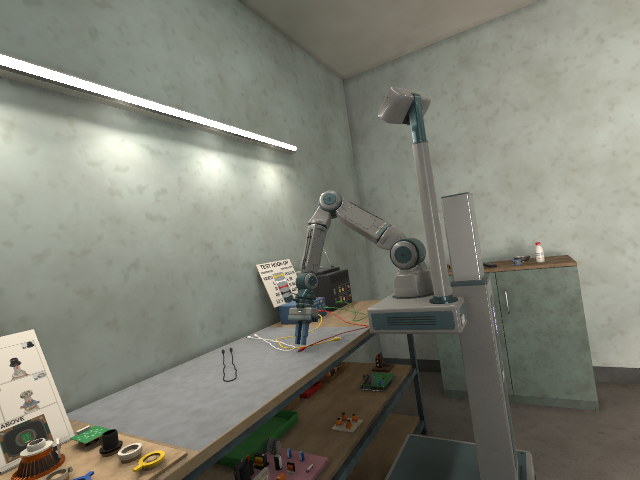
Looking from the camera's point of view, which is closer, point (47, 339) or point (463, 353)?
point (47, 339)

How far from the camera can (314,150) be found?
8.277 feet

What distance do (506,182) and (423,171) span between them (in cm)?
175.2

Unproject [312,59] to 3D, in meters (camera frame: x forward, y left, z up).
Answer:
(2.686, 0.058, 1.386)

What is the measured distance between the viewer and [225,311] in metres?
1.60

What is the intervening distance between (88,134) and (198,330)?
2.727 feet

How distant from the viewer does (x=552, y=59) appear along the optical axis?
236.2 cm

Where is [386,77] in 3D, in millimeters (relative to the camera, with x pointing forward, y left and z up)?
(2936, -558, 1364)

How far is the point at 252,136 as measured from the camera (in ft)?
5.99

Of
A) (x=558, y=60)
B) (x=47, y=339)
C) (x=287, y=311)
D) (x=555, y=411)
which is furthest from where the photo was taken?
(x=558, y=60)

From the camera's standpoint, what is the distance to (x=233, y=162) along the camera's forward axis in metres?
1.78

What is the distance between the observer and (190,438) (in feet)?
2.50

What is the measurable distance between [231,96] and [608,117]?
7.678 ft

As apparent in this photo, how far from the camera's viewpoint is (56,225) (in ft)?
3.49

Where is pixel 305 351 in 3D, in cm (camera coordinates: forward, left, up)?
(128.5, 5.3, -40.9)

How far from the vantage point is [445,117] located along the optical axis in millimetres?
2722

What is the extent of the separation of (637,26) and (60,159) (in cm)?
313.1

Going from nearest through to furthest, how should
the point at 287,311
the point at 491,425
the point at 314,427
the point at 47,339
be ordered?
the point at 47,339
the point at 491,425
the point at 314,427
the point at 287,311

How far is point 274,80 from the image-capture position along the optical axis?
219.6 centimetres

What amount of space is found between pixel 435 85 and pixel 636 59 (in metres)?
1.20

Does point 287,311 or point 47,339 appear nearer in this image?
point 47,339

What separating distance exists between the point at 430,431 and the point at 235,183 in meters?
1.78
